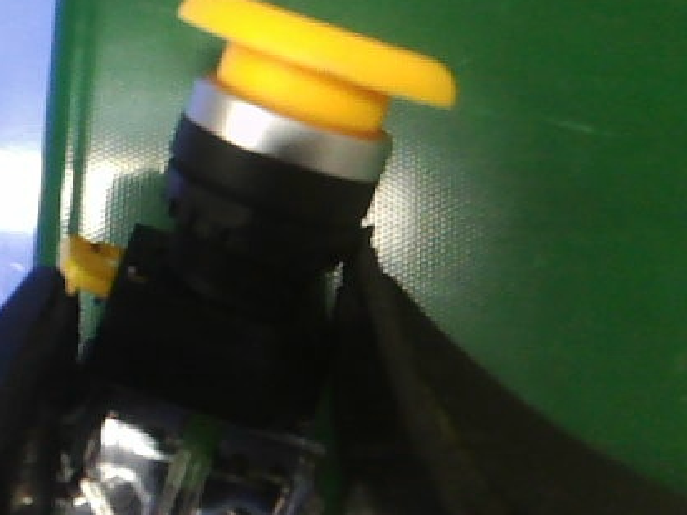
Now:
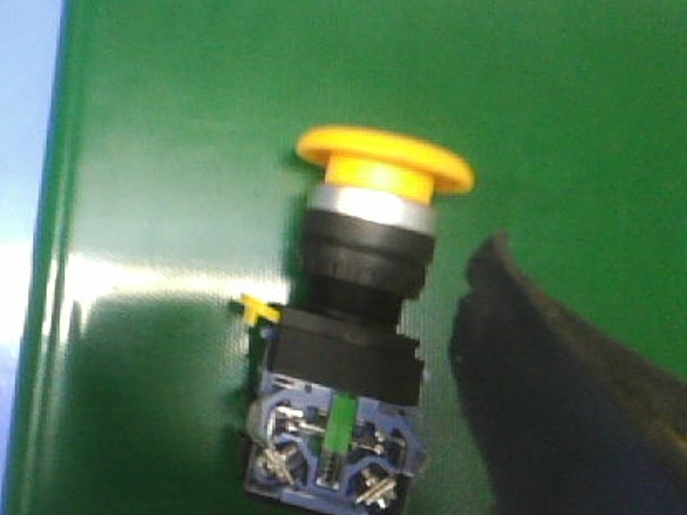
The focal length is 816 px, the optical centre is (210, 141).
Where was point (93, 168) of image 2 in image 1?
[109, 80]
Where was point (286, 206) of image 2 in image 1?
hidden
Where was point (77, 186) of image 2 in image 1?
[89, 104]
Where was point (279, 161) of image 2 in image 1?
hidden
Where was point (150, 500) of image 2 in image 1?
hidden
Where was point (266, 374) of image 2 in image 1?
moved
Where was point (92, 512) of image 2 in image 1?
hidden
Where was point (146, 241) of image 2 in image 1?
hidden
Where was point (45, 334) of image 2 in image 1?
hidden
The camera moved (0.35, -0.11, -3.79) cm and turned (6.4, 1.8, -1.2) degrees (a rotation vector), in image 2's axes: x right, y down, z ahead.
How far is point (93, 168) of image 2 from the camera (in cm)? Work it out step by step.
Same point in image 1: (109, 80)
Lens distortion: small
With the camera's turn undone = (109, 80) rotated by (-6.4, -1.8, 1.2) degrees = (83, 169)
Parallax in x = 83 - 93 = -10 px
Pixels from centre = 83 - 210 = -127 px
Depth = (focal length * move right - pixels from centre * move ahead) / parallax = (816 * 0.35 - (-127) * (-3.79)) / (-10) = (285.6 - 481.33) / (-10) = -195.73 / (-10) = 19.6 cm
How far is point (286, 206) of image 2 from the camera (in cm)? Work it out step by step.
Same point in image 1: hidden, so can't triangulate
Depth ≈ 19.1 cm
